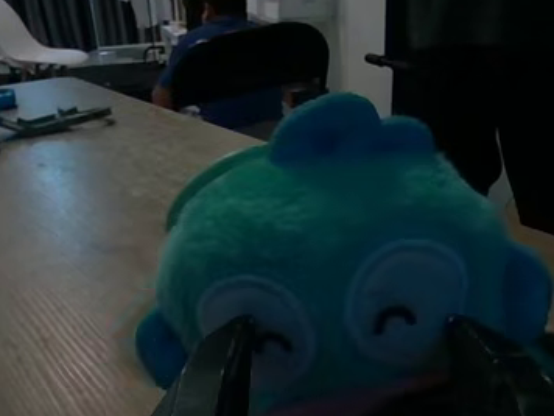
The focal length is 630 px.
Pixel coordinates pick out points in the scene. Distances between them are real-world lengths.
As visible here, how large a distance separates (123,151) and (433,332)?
59.5 cm

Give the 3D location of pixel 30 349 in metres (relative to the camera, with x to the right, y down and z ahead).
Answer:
(-0.122, 0.071, 0.319)

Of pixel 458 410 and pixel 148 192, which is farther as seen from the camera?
pixel 148 192

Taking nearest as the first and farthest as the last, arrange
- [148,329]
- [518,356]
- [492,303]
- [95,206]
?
[518,356] → [492,303] → [148,329] → [95,206]

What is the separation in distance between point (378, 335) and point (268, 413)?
0.03 meters

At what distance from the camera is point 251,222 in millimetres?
118

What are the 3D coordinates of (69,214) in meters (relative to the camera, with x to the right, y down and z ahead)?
(-0.159, 0.006, 0.505)

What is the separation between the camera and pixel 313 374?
11.7 cm

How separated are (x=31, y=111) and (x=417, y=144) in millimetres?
828

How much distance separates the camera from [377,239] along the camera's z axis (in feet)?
0.37

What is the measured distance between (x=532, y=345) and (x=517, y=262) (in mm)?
17

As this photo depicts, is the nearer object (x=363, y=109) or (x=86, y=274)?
(x=363, y=109)

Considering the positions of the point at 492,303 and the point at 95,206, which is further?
the point at 95,206

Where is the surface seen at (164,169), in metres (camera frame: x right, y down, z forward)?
(-0.103, -0.035, 0.609)

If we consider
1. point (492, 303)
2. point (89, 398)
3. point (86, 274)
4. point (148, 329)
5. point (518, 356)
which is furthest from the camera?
point (86, 274)

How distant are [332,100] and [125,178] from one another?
0.49 m

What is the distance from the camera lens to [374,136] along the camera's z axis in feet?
0.40

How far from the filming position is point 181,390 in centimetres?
8.5

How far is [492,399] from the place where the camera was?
8.7 centimetres

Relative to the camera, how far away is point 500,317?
0.12 m

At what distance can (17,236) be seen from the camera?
0.47 metres

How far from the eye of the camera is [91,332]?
0.33 meters
